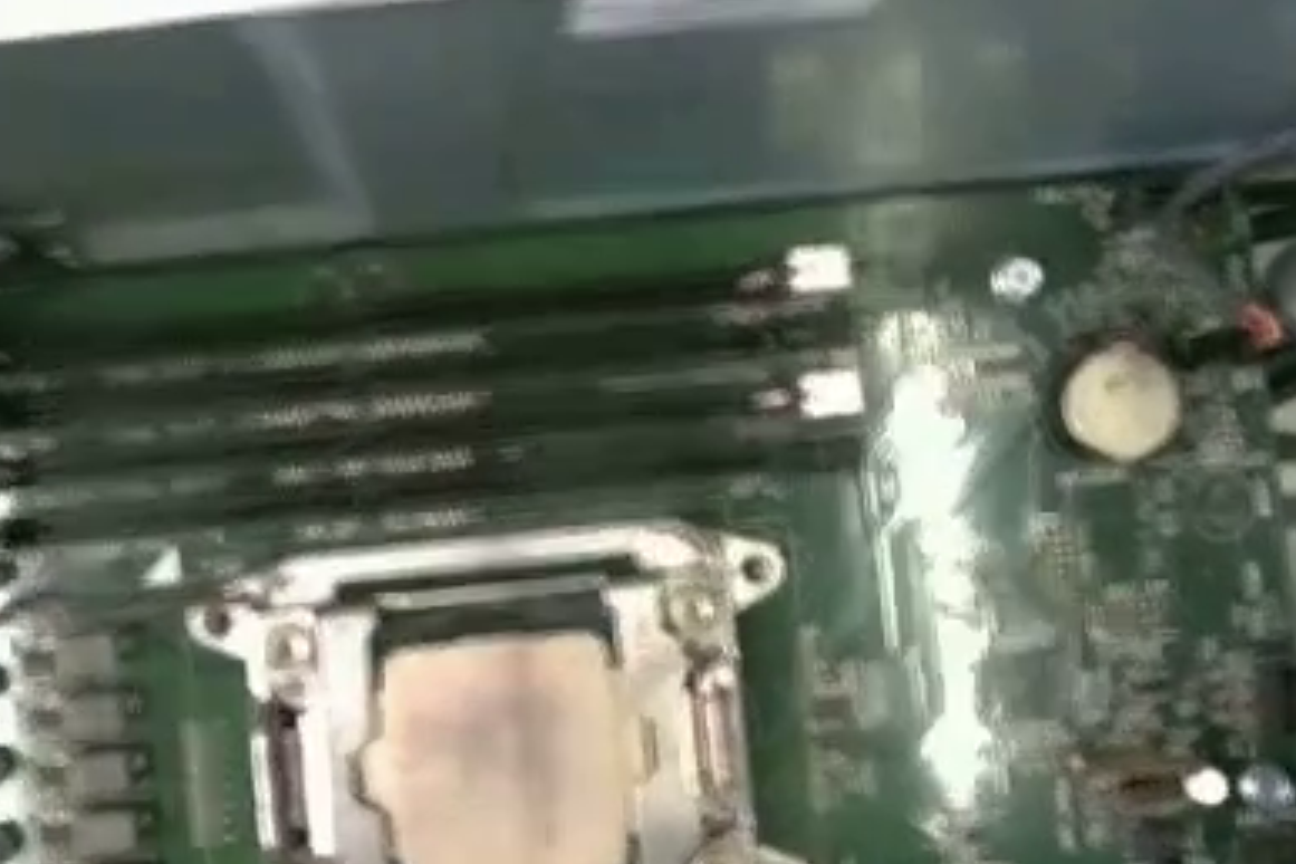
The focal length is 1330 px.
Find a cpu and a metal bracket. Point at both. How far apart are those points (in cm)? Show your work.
Cpu: pixel (493, 761), depth ≈ 22.4 cm
Metal bracket: pixel (299, 768), depth ≈ 22.8 cm
Offset across the image ≈ 3.3 cm
Depth offset = 22.8 - 22.4 = 0.4 cm
Straight-line distance = sqrt(offset across the image^2 + depth offset^2) = sqrt(3.3^2 + 0.4^2) = 3.3 cm
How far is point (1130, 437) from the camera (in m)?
0.23
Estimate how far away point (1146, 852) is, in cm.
23.3
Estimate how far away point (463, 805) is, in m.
0.22
